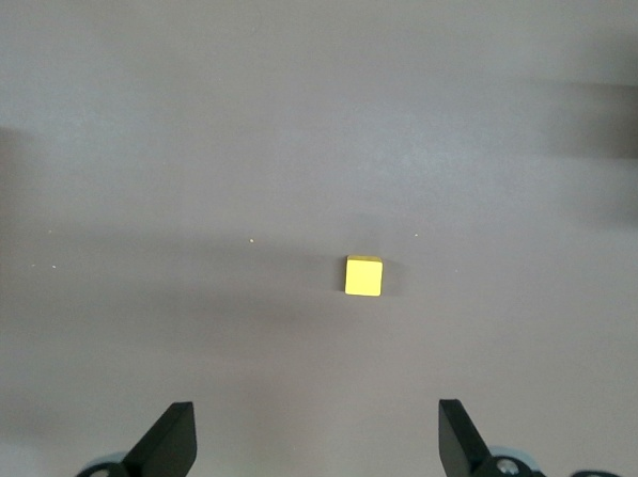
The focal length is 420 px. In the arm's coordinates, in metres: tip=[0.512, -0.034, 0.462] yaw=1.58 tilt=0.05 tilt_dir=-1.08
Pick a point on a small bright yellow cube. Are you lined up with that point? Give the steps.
Small bright yellow cube: at (364, 269)
Going straight down, the gripper lands at: (348, 257)
Offset right in the image ≈ 0.023 m
Offset up in the image ≈ -0.015 m
Image right, in the arm's axes = (cos(yaw), sin(yaw)) = (cos(1.58), sin(1.58)) = (-0.009, 1.000)
Image up, in the arm's axes = (-sin(yaw), cos(yaw)) = (-1.000, -0.009)
Move = offset right × image right + offset up × image up = 0.023 × (-0.009, 1.000) + (-0.015) × (-1.000, -0.009) = (0.015, 0.023) m
New position = tip + move = (0.512, -0.034) + (0.015, 0.023) = (0.527, -0.011) m
Distance to move = √(0.015² + 0.023²) = 0.027 m
Lined up (within 0.02 m)? 0.027 ≥ 0.02, so no
